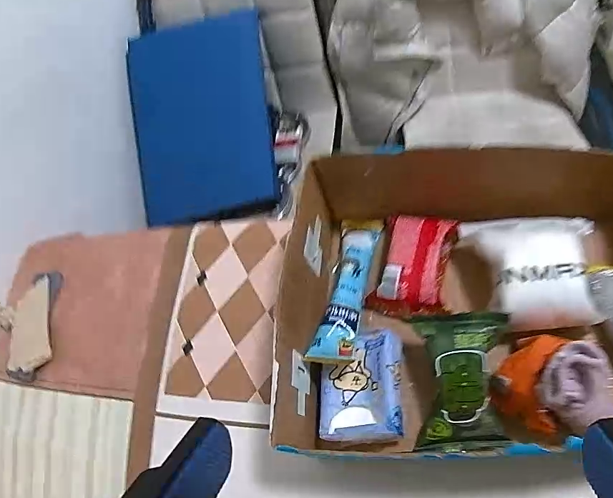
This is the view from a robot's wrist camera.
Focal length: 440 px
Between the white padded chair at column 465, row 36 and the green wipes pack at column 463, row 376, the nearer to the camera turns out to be the green wipes pack.
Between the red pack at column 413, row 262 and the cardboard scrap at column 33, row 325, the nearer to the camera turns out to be the red pack.
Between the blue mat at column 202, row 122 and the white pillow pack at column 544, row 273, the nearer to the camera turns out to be the white pillow pack.
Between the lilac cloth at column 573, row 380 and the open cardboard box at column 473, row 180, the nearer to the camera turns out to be the lilac cloth.
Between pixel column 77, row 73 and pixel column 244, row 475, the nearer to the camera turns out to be pixel column 244, row 475.
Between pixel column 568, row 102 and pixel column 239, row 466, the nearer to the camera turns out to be pixel column 239, row 466.
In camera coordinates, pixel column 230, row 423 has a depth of 40.5 centimetres.
